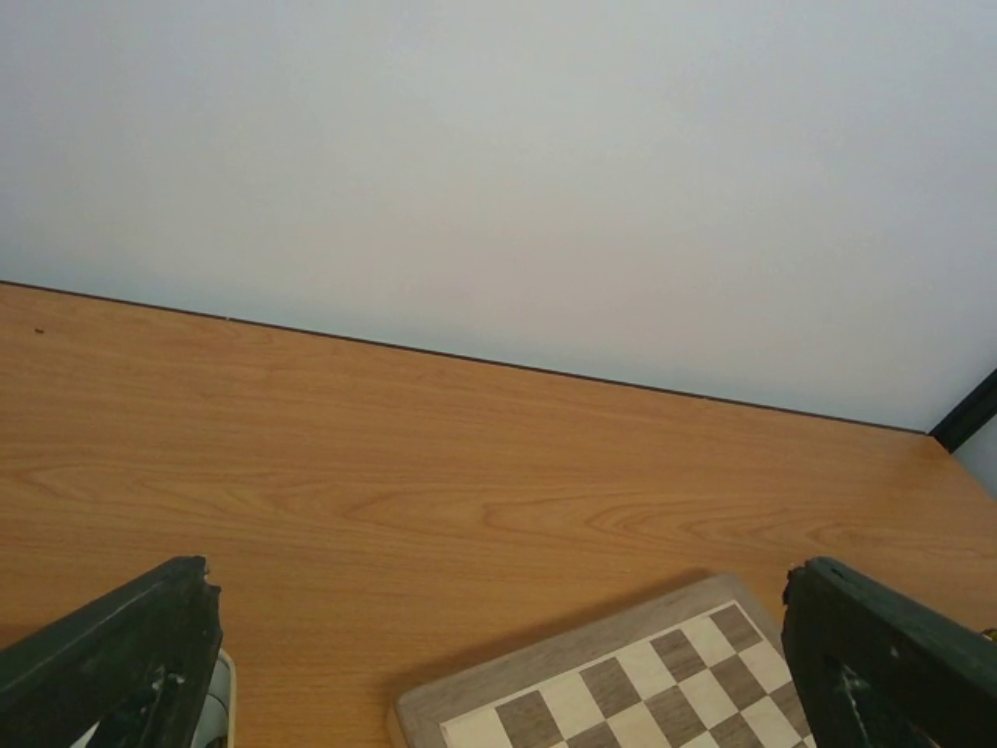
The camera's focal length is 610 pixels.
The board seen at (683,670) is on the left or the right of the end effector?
right
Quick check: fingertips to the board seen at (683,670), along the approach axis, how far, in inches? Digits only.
8.1
